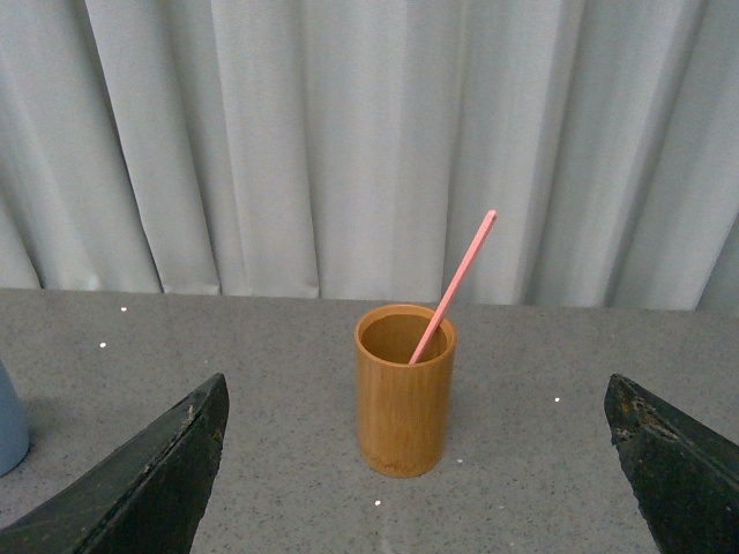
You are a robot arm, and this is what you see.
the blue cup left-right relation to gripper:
Left.
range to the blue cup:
399 millimeters.
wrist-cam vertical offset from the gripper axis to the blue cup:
Down 242 millimeters.
